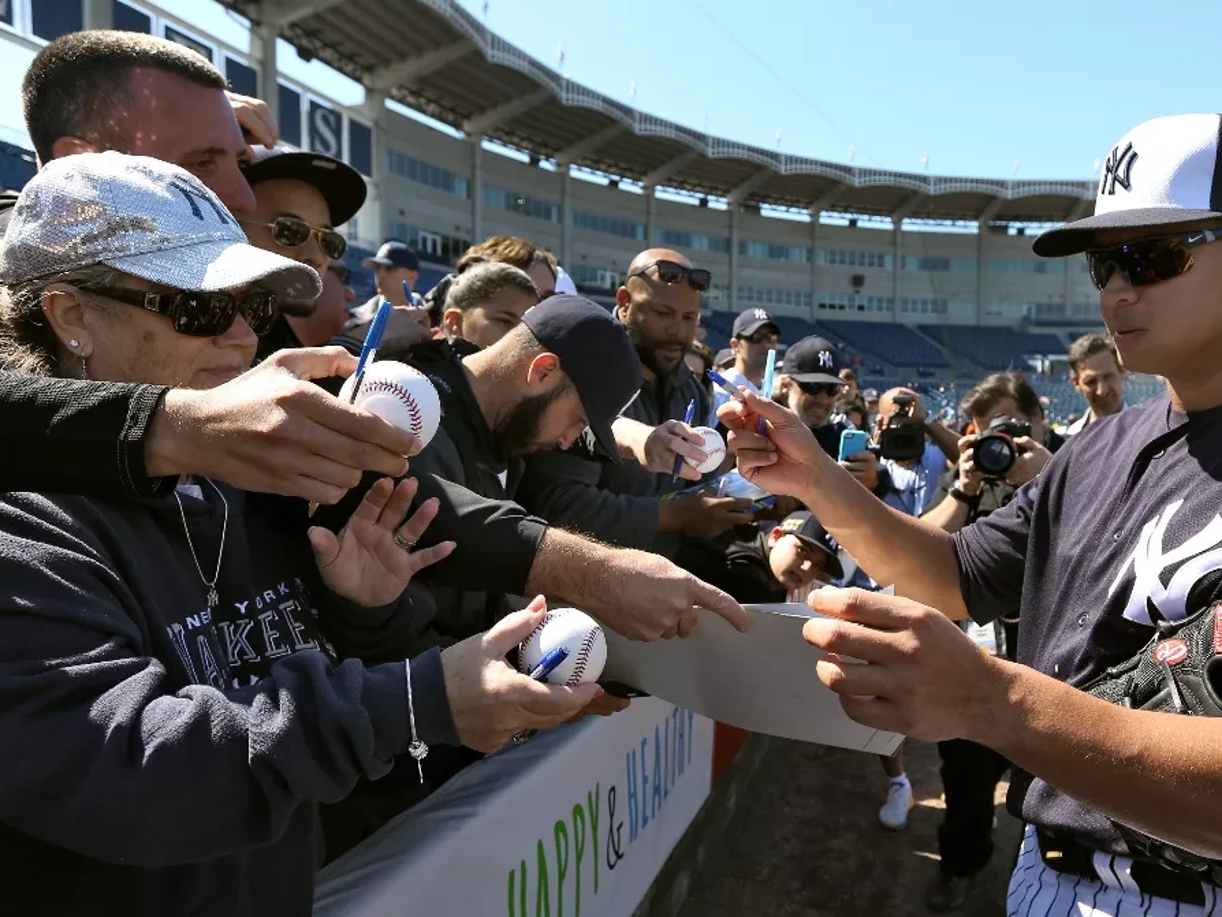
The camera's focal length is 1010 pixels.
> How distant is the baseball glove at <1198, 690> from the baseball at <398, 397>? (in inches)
It comes to 27.2 in.
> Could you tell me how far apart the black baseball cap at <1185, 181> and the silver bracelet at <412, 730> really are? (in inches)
approx 32.5 in
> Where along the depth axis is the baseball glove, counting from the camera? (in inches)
Close to 33.1 in.
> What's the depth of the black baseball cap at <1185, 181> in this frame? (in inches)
Estimated at 37.1 in.
